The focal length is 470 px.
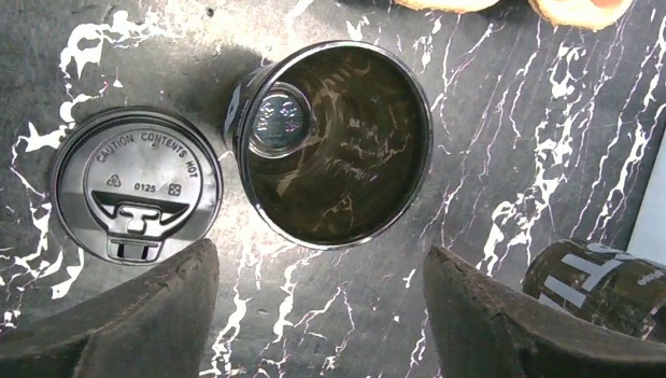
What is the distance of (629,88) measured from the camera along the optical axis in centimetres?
41.6

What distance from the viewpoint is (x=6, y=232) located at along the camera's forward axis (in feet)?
0.775

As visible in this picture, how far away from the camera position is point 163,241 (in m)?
0.254

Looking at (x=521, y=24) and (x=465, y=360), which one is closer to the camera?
(x=465, y=360)

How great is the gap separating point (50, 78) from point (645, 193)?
51.7 cm

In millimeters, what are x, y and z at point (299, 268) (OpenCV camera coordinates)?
(-23, 55, 318)

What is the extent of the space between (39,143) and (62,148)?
13mm

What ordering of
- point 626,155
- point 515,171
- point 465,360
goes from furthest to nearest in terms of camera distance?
point 626,155 > point 515,171 > point 465,360

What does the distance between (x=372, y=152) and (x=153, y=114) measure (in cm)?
11.7

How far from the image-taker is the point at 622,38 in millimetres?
395

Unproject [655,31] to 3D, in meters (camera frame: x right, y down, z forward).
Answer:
(0.284, -0.138, 0.411)

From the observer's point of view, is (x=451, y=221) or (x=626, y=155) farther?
(x=626, y=155)

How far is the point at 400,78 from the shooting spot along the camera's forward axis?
0.204 metres

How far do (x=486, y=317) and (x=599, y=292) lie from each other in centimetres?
20.5

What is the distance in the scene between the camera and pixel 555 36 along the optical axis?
362mm

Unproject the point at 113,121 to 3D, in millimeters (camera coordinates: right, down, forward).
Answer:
(-112, -35, 235)

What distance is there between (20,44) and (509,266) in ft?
1.262

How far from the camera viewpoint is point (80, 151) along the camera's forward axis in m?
0.231

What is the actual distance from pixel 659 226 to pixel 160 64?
466 mm

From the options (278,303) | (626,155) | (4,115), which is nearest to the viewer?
(4,115)

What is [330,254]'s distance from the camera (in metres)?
0.326

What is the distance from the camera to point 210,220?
0.875ft

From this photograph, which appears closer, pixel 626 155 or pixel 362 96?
pixel 362 96
